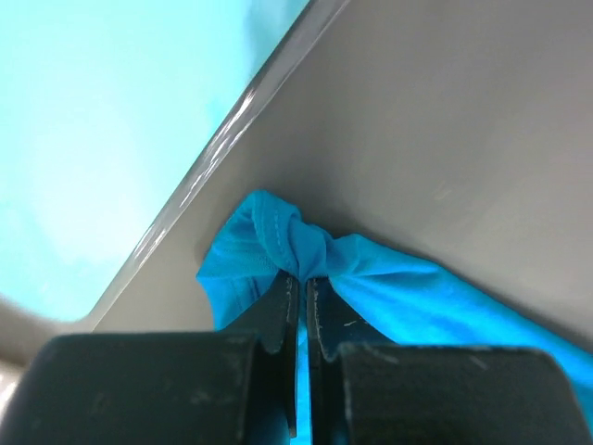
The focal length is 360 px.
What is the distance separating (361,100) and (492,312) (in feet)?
0.33

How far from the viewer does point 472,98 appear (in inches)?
4.22

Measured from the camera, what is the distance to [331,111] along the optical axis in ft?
0.38

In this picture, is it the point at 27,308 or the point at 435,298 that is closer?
the point at 435,298

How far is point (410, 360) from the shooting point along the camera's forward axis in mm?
32

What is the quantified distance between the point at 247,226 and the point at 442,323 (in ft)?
0.29

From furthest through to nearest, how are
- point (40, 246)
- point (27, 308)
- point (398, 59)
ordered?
point (27, 308) → point (40, 246) → point (398, 59)

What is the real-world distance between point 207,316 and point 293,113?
0.377 ft

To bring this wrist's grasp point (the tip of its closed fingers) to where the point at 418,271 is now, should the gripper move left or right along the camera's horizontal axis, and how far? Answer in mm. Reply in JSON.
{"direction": "right", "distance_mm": 45}

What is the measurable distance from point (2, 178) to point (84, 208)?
35mm

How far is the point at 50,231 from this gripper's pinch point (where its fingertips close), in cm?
11.7

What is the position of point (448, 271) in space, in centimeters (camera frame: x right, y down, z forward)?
(5.9, 1.9, 14.5)

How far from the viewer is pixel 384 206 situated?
0.13m

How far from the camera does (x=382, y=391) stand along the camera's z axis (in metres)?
0.03

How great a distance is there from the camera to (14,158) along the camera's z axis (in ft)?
0.47

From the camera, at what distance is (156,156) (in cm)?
13.3

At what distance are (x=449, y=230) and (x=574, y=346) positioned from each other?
84 mm

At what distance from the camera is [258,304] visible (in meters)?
0.10

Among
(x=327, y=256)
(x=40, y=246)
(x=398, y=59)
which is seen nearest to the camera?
(x=398, y=59)

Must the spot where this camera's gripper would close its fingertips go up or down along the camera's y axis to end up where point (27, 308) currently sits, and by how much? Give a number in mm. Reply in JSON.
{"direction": "down", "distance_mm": 29}

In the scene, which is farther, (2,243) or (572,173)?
(2,243)

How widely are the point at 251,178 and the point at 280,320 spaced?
6.4 cm

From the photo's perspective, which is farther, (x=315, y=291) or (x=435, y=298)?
(x=435, y=298)

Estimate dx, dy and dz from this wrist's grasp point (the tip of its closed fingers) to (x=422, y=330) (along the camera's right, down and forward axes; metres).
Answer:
(0.049, 0.025, 0.000)

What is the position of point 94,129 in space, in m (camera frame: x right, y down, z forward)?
(-0.075, -0.034, 0.130)

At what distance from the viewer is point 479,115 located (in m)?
0.11

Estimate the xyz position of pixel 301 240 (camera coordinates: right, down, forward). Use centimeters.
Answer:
(0.0, 0.6, 13.1)
